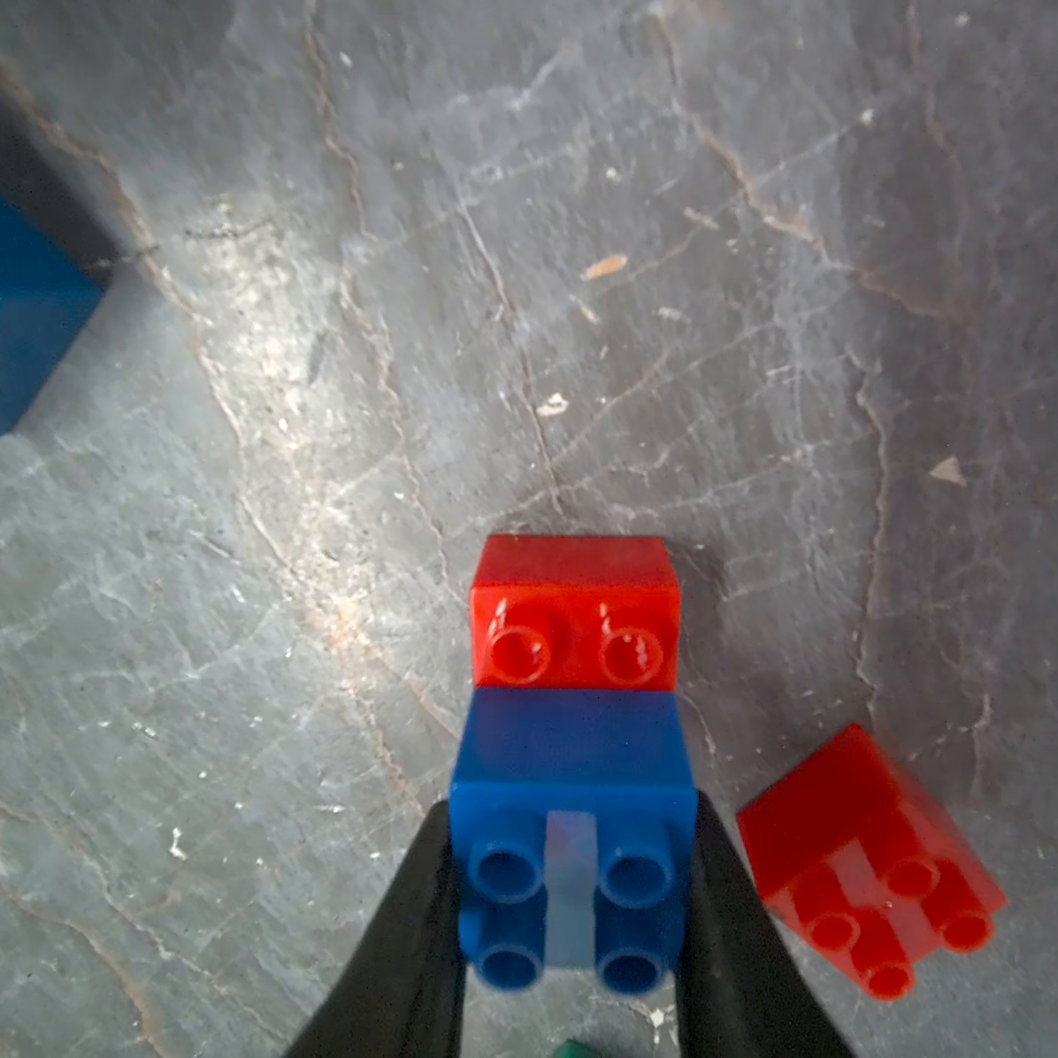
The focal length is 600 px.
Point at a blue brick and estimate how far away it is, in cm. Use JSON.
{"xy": [561, 750], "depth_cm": 8.1}
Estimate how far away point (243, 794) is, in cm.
12.4
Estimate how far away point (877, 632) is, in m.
0.11
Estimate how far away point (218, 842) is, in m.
0.13
